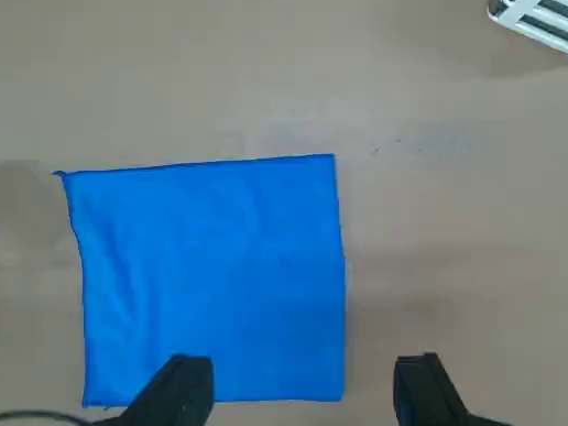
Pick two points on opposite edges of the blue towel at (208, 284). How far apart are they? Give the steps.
True span: about 37.0 cm
Endpoints: (84, 293), (343, 276)
Apparent span = sqrt((343 - 84)^2 + (293 - 276)^2) = 260 px
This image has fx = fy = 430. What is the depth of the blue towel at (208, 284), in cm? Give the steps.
Distance = focal length * true span / apparent span = 430 * 37.0 / 260 = 61.2 cm
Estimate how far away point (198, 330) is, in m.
0.61
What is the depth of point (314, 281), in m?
0.60
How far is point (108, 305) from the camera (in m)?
0.60
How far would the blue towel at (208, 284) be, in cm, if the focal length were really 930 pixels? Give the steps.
Distance = focal length * true span / apparent span = 930 * 37.0 / 260 = 132.3 cm
